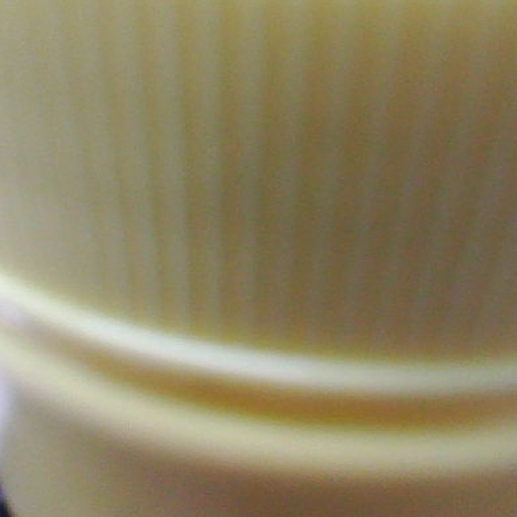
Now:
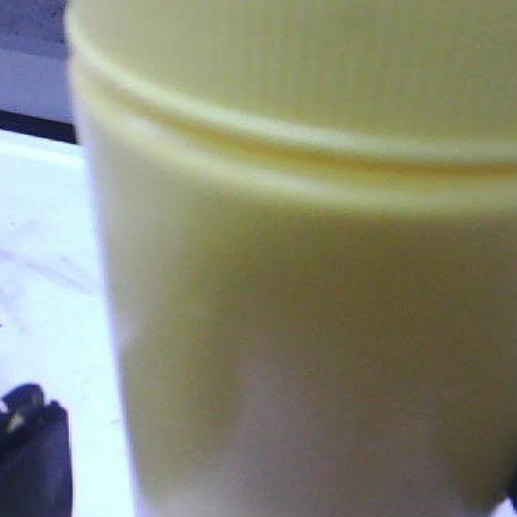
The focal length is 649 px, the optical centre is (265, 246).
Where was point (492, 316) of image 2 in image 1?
out of view
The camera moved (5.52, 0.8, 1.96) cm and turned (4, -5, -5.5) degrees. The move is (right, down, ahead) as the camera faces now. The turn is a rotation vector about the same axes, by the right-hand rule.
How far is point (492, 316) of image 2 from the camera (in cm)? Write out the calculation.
Same point in image 1: out of view, so can't triangulate
Depth by eye ≈ 8.0 cm
